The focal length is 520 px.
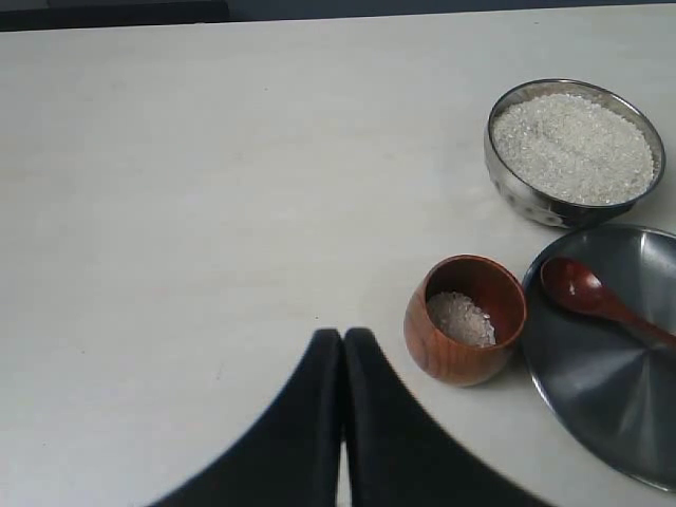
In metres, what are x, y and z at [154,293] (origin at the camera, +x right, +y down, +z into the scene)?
(-0.142, 0.049, 0.410)

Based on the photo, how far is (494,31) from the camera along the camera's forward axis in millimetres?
604

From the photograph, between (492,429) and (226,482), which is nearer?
(226,482)

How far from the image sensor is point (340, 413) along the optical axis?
0.094 meters

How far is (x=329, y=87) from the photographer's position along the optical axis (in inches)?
21.49

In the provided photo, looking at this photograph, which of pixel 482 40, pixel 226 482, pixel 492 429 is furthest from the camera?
pixel 482 40

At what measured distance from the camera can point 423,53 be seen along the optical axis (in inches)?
22.80

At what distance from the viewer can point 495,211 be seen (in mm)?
463

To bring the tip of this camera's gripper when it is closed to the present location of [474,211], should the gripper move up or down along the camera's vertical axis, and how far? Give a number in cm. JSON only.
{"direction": "up", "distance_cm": 4.8}

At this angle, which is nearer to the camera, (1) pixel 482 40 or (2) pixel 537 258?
(2) pixel 537 258

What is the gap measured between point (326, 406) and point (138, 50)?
1.882 feet

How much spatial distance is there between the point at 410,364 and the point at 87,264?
26.8cm

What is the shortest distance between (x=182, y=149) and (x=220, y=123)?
47 millimetres

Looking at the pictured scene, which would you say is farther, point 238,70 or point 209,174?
point 238,70

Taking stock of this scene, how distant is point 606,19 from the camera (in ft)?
2.038

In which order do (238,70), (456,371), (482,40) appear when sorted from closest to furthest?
(456,371), (238,70), (482,40)

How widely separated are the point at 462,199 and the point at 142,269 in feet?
0.921

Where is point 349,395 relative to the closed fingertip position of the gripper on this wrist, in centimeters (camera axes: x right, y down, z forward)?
(0.1, -0.3, -2.7)

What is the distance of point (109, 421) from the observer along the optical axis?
14.07 inches

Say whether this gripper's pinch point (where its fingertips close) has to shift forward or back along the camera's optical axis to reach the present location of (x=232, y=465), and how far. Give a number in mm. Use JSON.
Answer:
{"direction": "back", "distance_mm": 52}

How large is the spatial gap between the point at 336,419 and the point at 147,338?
0.338 metres

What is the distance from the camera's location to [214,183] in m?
0.472

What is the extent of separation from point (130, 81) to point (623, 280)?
497 millimetres

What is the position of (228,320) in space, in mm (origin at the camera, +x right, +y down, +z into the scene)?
(-82, 69, 399)

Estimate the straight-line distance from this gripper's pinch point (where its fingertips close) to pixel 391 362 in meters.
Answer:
0.276

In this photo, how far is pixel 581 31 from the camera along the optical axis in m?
0.608

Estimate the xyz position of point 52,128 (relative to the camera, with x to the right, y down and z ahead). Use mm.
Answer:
(-272, -97, 503)
